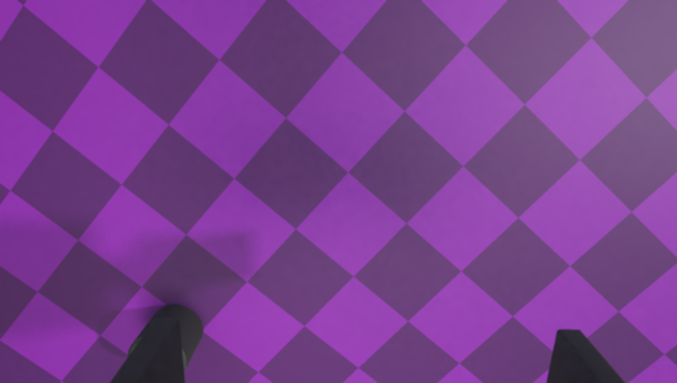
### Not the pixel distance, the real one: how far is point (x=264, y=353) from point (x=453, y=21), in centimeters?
20.1 centimetres

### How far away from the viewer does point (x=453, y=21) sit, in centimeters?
20.4 centimetres

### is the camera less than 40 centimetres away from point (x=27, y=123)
yes

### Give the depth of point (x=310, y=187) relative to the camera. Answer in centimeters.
22.6 centimetres

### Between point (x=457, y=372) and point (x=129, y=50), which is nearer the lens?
point (x=129, y=50)

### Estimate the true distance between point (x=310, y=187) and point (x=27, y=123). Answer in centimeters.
14.3 centimetres

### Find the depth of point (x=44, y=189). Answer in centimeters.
22.7 centimetres

